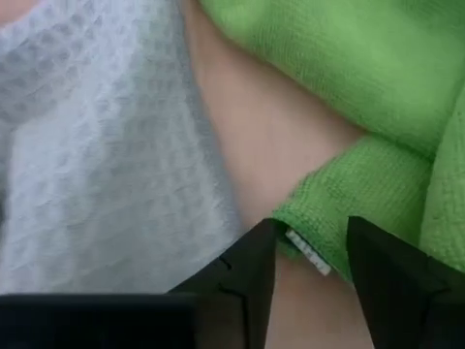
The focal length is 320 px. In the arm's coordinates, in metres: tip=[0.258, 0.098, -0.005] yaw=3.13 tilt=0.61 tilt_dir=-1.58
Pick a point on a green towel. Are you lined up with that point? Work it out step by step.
Green towel: at (456, 74)
Going straight down, the gripper lands at: (310, 229)
Error right in the picture ≈ 0.055 m
Error up in the picture ≈ 0.057 m
Picture right, in the arm's axes = (cos(yaw), sin(yaw)) = (cos(3.13), sin(3.13)) = (-1.000, 0.012)
Picture up, in the arm's axes = (-sin(yaw), cos(yaw)) = (-0.012, -1.000)
Move = error right * picture right + error up * picture up = 0.055 * (-1.000, 0.012) + 0.057 * (-0.012, -1.000) = (-0.056, -0.056) m
New position = tip + move = (0.258, 0.098) + (-0.056, -0.056) = (0.202, 0.042) m
Length of the move = sqrt((-0.056)^2 + (-0.056)^2) = 0.079 m
Lined up (within 0.02 m)? 0.079 >= 0.02, so no
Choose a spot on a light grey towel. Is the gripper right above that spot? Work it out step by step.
Light grey towel: at (103, 214)
Going straight down, the gripper lands at: (310, 229)
Error right in the picture ≈ -0.065 m
Error up in the picture ≈ 0.003 m
Picture right, in the arm's axes = (cos(yaw), sin(yaw)) = (cos(3.13), sin(3.13)) = (-1.000, 0.012)
Picture up, in the arm's axes = (-sin(yaw), cos(yaw)) = (-0.012, -1.000)
Move = error right * picture right + error up * picture up = -0.065 * (-1.000, 0.012) + 0.003 * (-0.012, -1.000) = (0.065, -0.004) m
New position = tip + move = (0.258, 0.098) + (0.065, -0.004) = (0.323, 0.094) m
Length of the move = sqrt(0.065^2 + (-0.004)^2) = 0.065 m
Lined up (within 0.02 m)? 0.065 >= 0.02, so no
